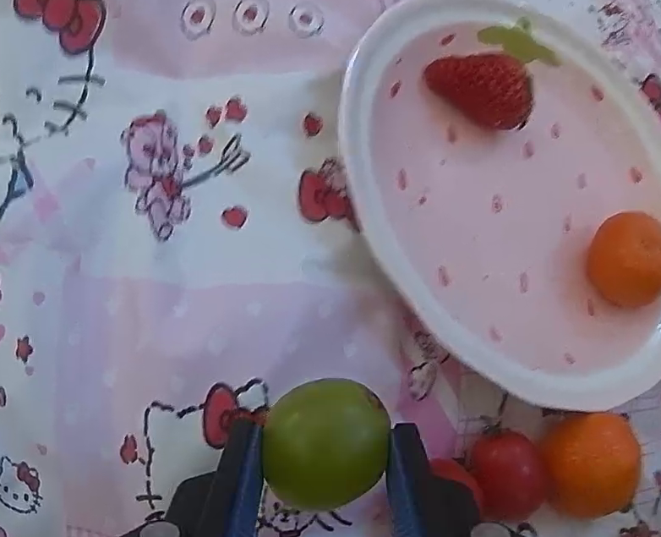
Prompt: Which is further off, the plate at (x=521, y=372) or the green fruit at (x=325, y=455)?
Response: the plate

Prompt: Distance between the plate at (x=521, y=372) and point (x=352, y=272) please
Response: 7.1 cm

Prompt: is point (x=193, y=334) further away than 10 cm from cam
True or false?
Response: true

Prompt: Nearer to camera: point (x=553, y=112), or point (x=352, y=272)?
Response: point (x=352, y=272)

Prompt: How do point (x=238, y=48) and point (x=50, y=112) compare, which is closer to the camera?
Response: point (x=50, y=112)

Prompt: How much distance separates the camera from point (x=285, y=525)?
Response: 15.2 cm

